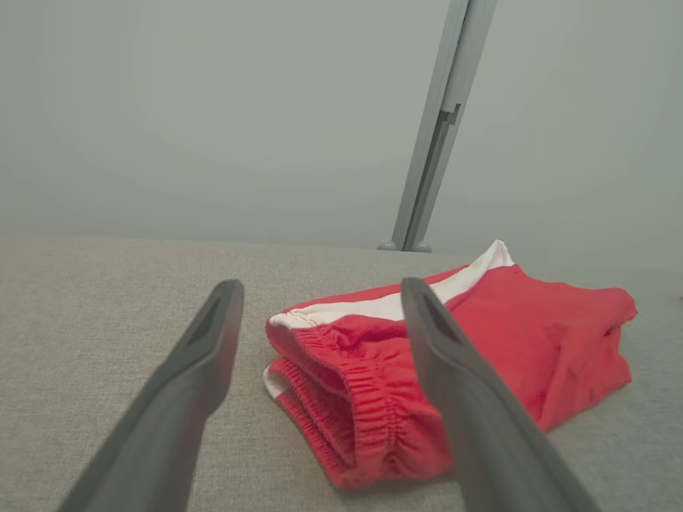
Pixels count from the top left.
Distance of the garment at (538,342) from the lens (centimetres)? It's roughly 28.1 cm from the lens.
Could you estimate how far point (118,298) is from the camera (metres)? I'd estimate 0.292 m.
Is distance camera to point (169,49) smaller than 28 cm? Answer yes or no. no
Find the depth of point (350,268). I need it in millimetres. Roughly 389 mm from the viewpoint.
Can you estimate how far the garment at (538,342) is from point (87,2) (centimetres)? roughly 62.6 cm
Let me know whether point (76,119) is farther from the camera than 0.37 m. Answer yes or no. yes
